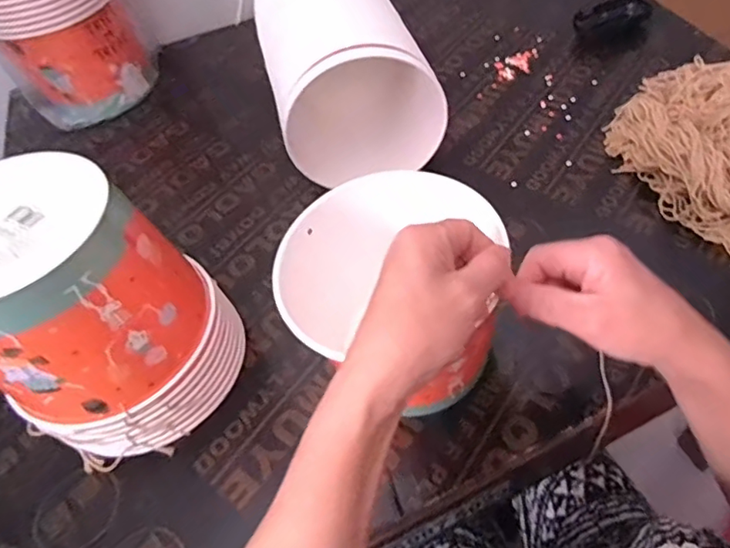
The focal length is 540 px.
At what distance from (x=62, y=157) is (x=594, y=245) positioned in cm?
37.1

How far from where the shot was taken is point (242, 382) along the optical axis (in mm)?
512

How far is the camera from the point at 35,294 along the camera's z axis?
356mm

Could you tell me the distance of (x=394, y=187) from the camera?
425 millimetres

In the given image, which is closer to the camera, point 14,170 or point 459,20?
point 14,170

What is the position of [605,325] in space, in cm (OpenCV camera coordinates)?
(14.3, 3.0, 30.1)

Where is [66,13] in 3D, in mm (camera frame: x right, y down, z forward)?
(-338, -305, 681)

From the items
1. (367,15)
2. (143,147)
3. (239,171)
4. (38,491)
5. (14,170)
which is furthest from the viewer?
(143,147)

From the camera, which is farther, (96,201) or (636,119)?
(636,119)

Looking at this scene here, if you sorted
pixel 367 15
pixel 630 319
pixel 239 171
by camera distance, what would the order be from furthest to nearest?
pixel 239 171 → pixel 367 15 → pixel 630 319

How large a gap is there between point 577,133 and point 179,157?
1.628 feet

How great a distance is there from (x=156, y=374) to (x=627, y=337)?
33.6 cm

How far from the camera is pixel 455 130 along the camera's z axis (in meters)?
0.64

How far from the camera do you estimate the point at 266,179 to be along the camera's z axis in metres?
0.66

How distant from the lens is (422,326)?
27.8 centimetres

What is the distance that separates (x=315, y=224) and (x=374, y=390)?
0.615 feet

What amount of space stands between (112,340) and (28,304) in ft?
0.19

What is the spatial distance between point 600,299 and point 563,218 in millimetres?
247

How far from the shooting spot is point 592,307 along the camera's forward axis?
30.6 centimetres

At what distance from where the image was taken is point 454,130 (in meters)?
0.64

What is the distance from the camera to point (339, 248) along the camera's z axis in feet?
1.42

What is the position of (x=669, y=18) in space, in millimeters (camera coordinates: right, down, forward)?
(418, -351, 666)

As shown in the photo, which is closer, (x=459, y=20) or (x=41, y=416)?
(x=41, y=416)
